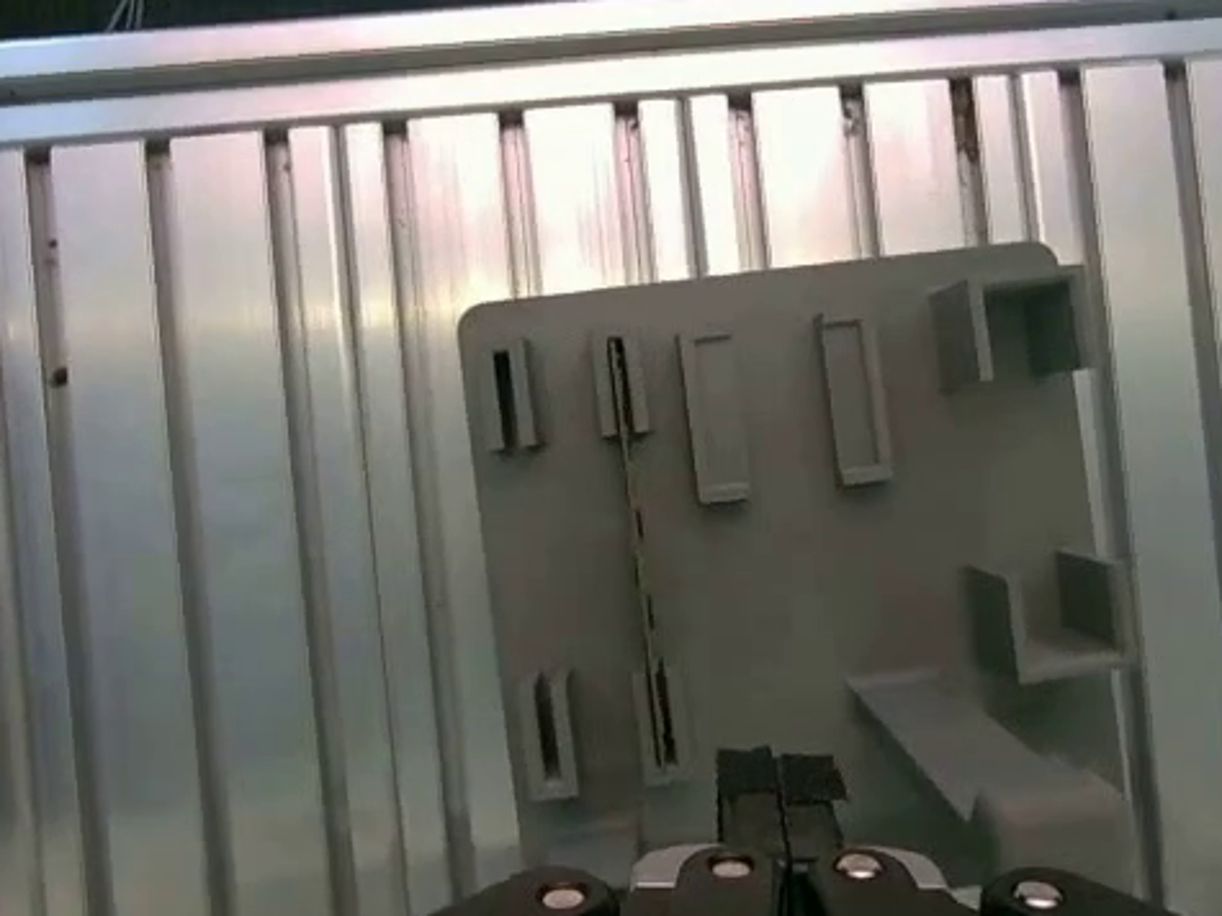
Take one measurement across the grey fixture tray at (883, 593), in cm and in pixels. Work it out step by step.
True span ≈ 19.7 cm
Edges: (498, 628), (1101, 560)
Span in pixels = √((1101 − 498)² + (628 − 560)²) = 607 px
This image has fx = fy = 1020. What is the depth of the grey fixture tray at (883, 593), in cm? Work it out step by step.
Distance from the camera = focal length × true span ÷ span in pixels = 1020 × 19.7 ÷ 607 = 33.1 cm
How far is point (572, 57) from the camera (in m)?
0.358
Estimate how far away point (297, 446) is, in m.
0.345
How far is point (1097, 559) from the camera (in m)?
0.322
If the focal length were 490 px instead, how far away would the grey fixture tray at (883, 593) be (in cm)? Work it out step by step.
Distance from the camera = focal length × true span ÷ span in pixels = 490 × 19.7 ÷ 607 = 15.9 cm
